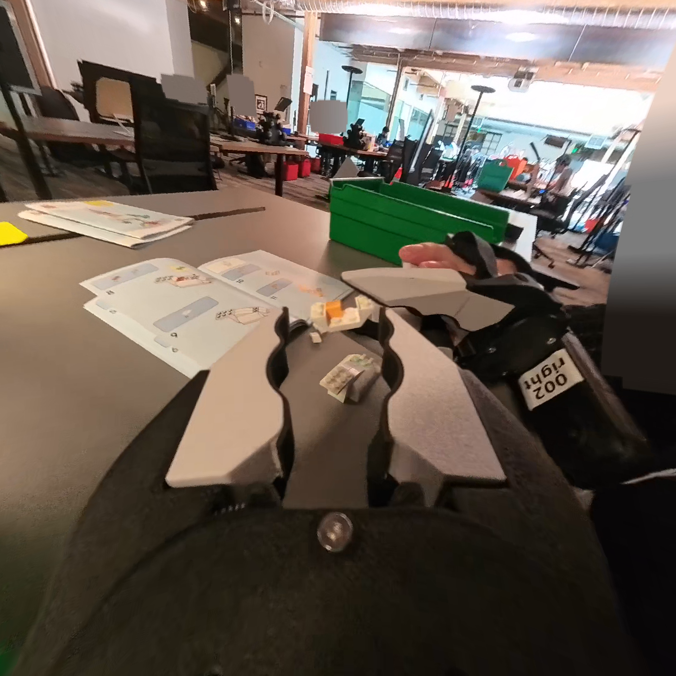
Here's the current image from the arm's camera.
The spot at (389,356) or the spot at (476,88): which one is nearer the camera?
the spot at (389,356)
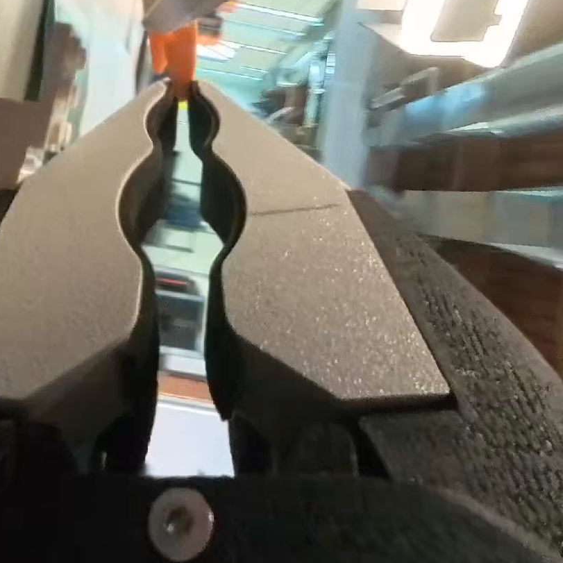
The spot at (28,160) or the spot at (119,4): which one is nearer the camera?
the spot at (28,160)
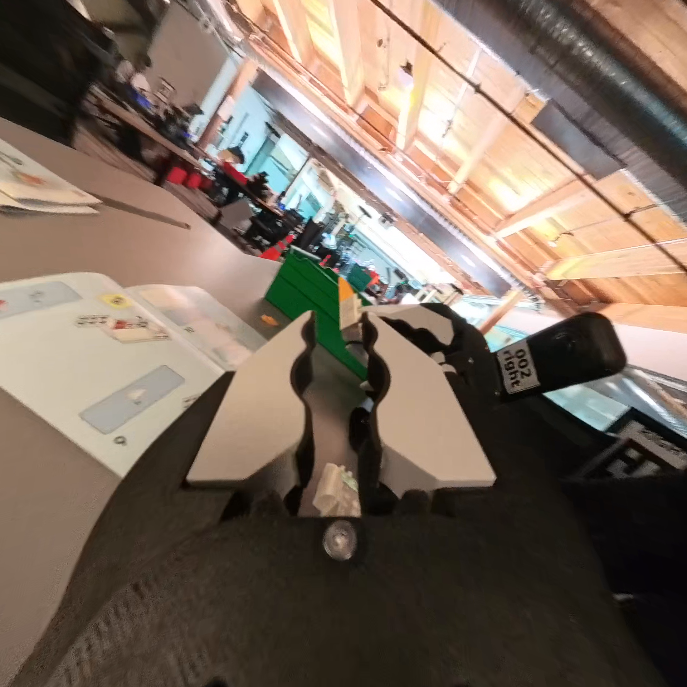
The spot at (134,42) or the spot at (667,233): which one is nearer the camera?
the spot at (667,233)
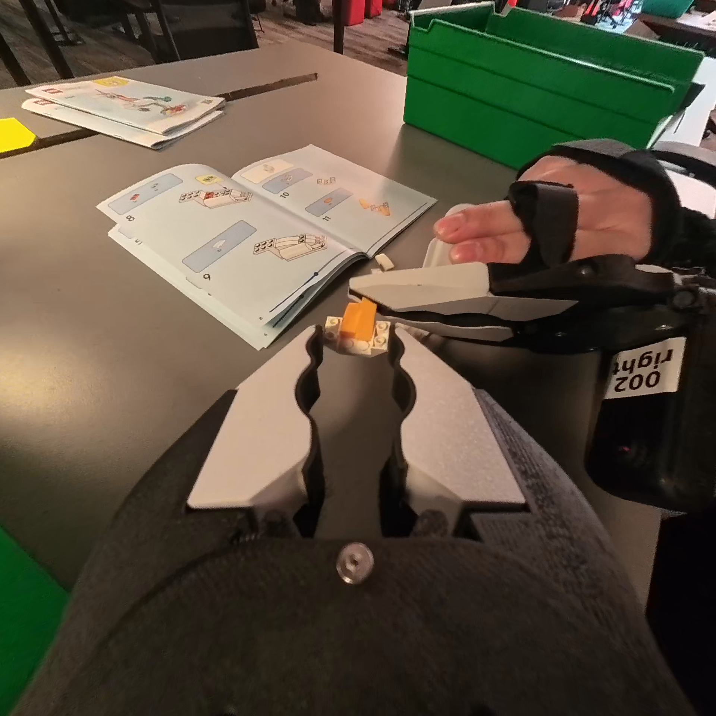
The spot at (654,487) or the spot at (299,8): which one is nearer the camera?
the spot at (654,487)
